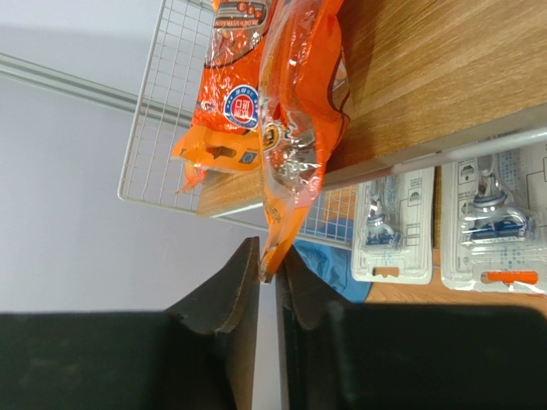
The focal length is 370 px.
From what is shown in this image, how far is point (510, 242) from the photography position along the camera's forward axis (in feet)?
0.777

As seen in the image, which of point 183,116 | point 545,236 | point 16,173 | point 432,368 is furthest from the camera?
point 183,116

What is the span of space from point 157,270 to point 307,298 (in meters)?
0.753

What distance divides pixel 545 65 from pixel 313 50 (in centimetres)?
6.3

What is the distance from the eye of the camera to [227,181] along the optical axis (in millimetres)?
264

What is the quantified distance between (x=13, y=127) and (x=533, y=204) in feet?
2.670

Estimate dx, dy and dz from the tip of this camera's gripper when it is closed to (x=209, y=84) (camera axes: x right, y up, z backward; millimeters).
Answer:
(-33, 85, -58)

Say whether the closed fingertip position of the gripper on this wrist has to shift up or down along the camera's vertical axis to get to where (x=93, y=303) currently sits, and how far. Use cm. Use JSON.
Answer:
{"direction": "down", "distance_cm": 18.0}

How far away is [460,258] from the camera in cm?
26.9

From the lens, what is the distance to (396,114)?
0.119 meters

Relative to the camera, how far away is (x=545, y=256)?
0.219 meters

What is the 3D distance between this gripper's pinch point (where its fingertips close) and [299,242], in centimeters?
61.9

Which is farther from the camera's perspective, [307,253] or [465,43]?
[307,253]

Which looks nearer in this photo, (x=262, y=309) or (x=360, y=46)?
(x=360, y=46)

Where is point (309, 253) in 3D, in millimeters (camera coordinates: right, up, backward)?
(73, -98, -754)

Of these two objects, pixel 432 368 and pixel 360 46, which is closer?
pixel 432 368

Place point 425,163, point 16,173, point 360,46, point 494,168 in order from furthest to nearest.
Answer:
point 16,173 > point 494,168 > point 360,46 > point 425,163

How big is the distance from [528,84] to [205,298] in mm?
88

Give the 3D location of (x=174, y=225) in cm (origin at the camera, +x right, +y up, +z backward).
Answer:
(-21.8, -4.4, -80.6)

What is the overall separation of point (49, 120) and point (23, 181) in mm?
130

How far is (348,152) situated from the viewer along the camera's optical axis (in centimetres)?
13.8

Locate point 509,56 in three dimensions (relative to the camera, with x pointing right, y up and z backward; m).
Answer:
(0.056, 0.035, -0.087)

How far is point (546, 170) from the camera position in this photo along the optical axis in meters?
0.229

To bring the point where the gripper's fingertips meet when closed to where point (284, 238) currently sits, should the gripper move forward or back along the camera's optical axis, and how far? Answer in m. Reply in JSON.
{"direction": "back", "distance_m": 0.043}

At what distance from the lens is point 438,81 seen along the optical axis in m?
0.106

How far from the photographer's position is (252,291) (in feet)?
0.312

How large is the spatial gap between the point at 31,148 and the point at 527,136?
80.9 cm
